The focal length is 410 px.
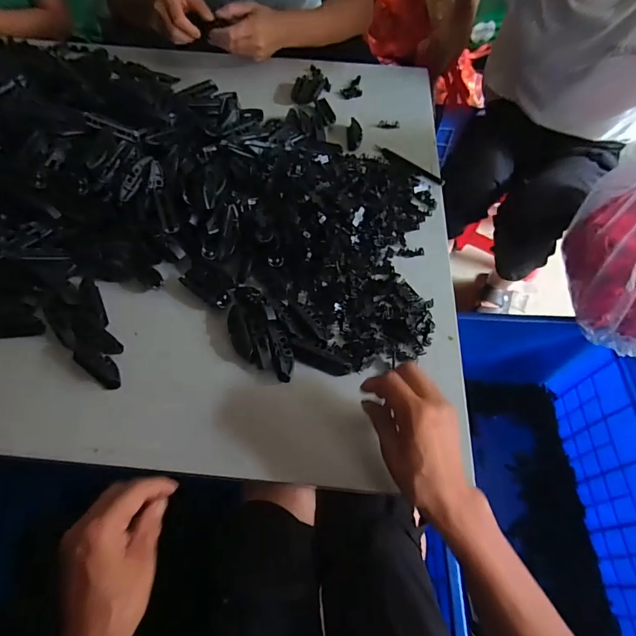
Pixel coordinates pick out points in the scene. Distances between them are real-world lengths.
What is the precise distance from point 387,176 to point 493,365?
0.625 meters

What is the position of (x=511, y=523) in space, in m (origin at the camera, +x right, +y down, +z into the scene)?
(0.424, 0.451, 0.908)

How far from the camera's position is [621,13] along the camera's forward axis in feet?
2.229

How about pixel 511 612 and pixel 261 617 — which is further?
pixel 261 617

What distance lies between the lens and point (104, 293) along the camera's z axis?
0.492 metres

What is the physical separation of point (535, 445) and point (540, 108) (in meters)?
0.758

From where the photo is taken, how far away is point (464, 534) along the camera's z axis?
32.1 centimetres

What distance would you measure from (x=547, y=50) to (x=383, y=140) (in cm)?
41.9

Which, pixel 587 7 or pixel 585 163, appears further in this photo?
pixel 585 163

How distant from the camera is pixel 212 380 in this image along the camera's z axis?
19.12 inches

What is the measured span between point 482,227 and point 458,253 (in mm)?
106

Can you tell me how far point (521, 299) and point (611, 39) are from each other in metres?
0.681

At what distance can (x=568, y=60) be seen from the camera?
77.9cm

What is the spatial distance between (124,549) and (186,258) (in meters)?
0.325

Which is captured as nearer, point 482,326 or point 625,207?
point 625,207

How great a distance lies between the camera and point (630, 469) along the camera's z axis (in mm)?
765

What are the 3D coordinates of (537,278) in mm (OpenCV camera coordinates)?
(635, -115, 1194)

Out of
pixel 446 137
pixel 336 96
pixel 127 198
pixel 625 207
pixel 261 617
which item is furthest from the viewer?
pixel 446 137

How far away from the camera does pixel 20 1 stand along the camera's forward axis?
3.236 ft

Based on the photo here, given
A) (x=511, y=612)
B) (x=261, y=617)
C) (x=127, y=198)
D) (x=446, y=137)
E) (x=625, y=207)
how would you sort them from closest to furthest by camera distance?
(x=511, y=612)
(x=261, y=617)
(x=127, y=198)
(x=625, y=207)
(x=446, y=137)

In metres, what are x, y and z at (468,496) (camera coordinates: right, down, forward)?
(0.121, 0.144, 0.333)

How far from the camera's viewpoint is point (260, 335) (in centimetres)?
45.0

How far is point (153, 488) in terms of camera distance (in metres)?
0.347
